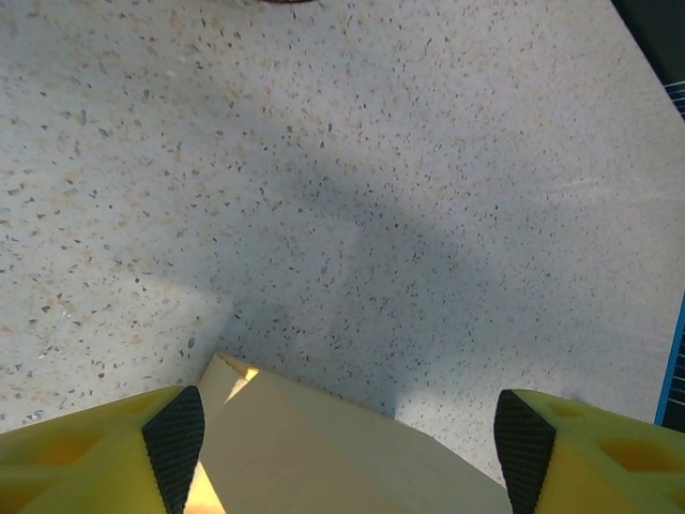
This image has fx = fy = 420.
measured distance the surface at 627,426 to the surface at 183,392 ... 0.082 m
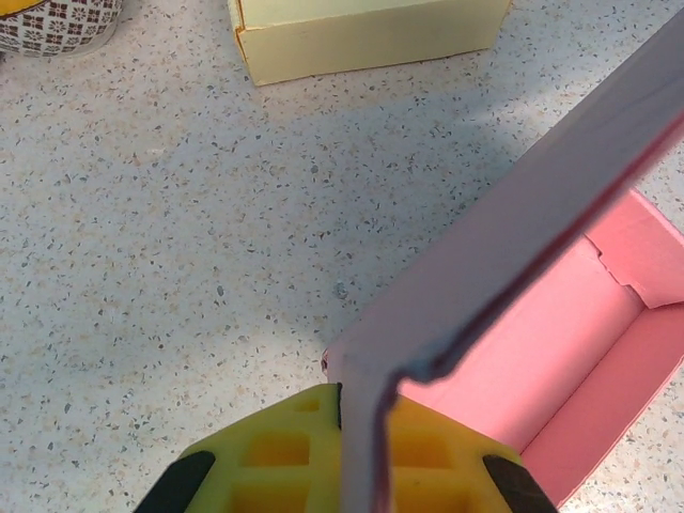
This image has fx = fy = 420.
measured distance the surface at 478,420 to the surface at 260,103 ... 0.212 m
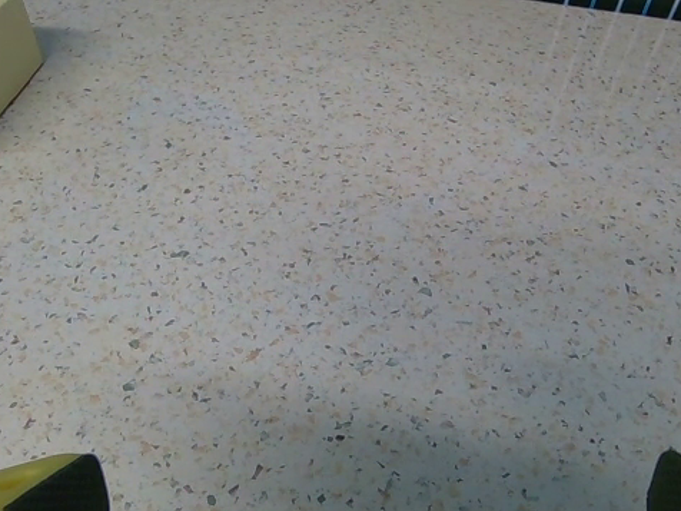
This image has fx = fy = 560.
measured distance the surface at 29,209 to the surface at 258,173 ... 0.100 m
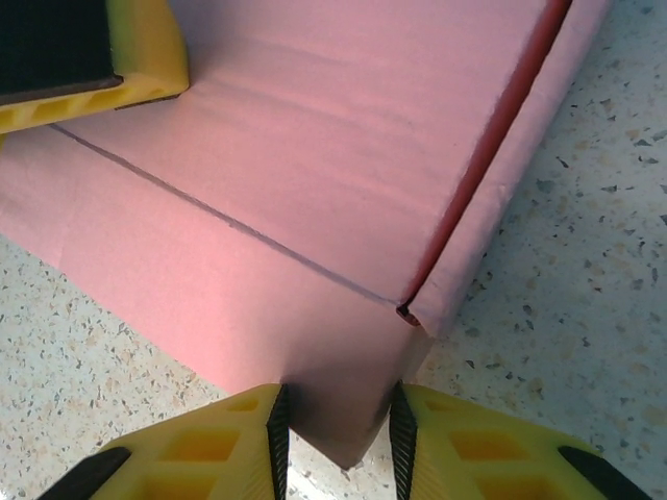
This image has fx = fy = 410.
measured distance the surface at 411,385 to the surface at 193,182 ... 0.073 m
